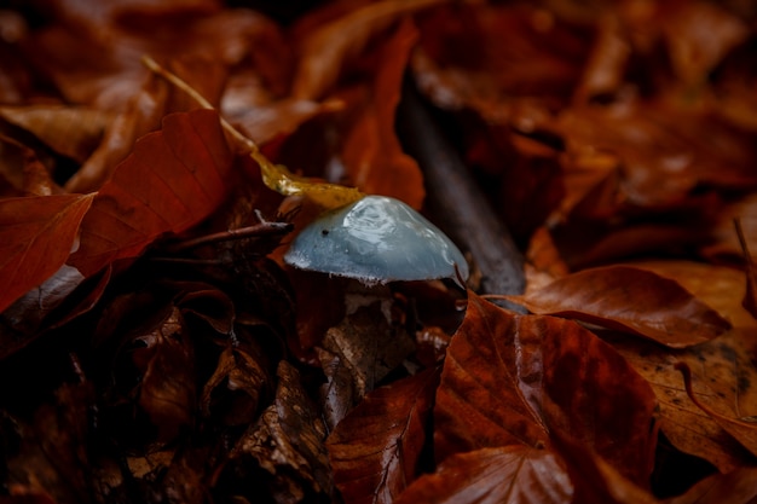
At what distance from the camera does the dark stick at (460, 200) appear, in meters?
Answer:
Approximately 0.261 m.
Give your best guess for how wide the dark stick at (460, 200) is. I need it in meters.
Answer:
Approximately 0.017 m.
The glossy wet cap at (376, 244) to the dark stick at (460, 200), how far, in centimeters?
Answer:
Approximately 9.0 cm.
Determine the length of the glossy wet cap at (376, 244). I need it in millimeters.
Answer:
Approximately 37 mm.
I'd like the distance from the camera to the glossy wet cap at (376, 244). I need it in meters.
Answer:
Approximately 0.177 m.
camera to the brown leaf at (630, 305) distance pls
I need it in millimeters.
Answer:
Approximately 203 mm.
